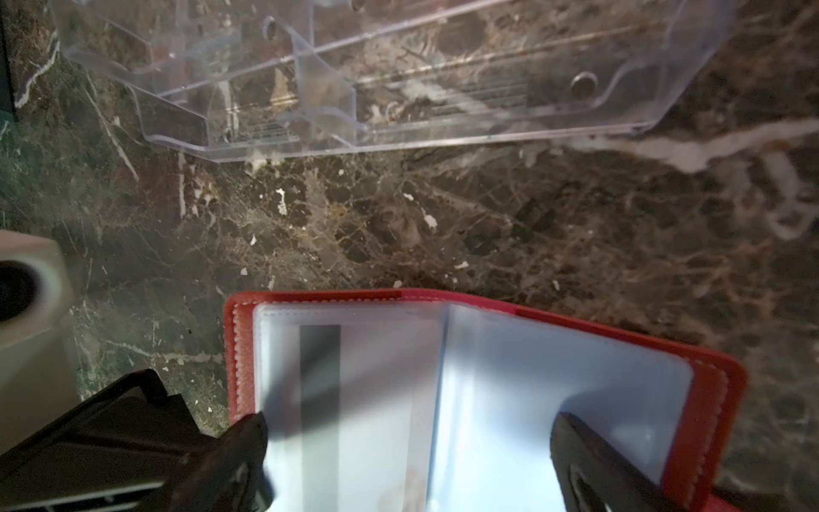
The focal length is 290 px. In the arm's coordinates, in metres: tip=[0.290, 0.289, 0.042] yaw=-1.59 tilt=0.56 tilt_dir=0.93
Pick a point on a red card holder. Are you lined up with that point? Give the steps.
Red card holder: pixel (718, 382)
Going straight down, the gripper lands at: (420, 409)
Gap right in the image ~ 0.083 m
Gap up in the image ~ 0.023 m
Image right, in the arm's axes = (cos(yaw), sin(yaw)) = (cos(-1.59), sin(-1.59)) = (-0.019, -1.000)
Image up, in the arm's axes = (-sin(yaw), cos(yaw)) = (1.000, -0.019)
Move = gap right * image right + gap up * image up = 0.083 * (-0.019, -1.000) + 0.023 * (1.000, -0.019) = (0.021, -0.083) m
Goal = tip + move = (0.290, 0.289) + (0.021, -0.083) = (0.311, 0.206) m
Distance to move = sqrt(0.021**2 + (-0.083)**2) = 0.086 m
Lined up (within 0.02 m)? 0.086 >= 0.02, so no
